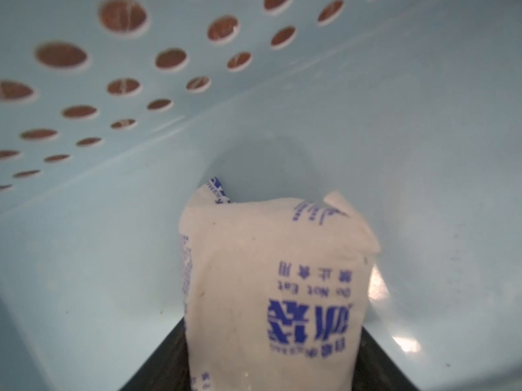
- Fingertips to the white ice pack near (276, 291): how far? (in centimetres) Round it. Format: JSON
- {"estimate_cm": 4}
